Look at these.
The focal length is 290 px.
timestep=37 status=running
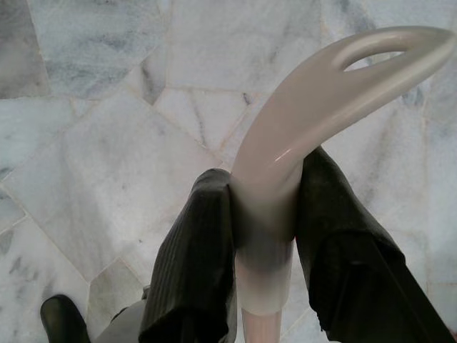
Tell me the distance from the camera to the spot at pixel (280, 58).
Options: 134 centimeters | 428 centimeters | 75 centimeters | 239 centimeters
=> 75 centimeters
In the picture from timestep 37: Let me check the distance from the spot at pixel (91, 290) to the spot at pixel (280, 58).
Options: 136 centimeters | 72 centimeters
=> 72 centimeters
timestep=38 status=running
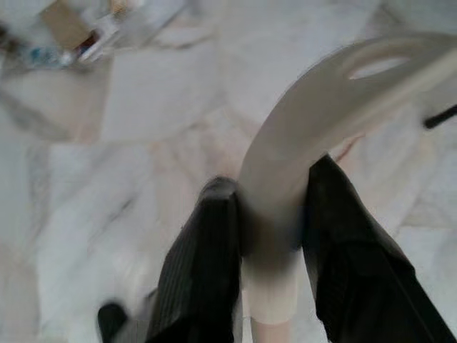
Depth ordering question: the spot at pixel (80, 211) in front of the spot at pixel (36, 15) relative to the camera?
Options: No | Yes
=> Yes
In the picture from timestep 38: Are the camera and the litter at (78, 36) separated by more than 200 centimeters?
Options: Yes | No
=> No
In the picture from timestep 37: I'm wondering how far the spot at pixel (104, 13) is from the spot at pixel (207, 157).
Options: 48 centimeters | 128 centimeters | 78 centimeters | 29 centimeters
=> 48 centimeters
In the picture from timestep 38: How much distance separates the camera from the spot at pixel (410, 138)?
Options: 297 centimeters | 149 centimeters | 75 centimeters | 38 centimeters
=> 75 centimeters
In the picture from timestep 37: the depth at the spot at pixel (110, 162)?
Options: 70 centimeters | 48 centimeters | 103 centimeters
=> 70 centimeters
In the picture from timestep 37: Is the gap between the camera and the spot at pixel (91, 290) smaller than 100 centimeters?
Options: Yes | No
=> Yes
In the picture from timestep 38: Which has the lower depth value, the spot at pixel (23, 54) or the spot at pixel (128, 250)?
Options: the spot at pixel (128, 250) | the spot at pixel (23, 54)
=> the spot at pixel (128, 250)
